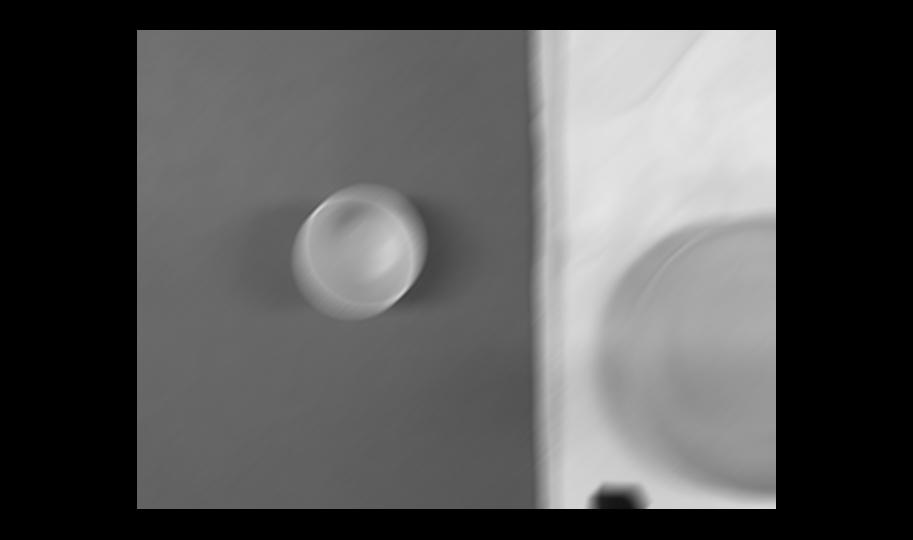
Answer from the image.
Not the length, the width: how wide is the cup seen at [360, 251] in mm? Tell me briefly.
80 millimeters
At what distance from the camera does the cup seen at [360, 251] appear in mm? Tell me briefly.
It's 595 millimeters away.
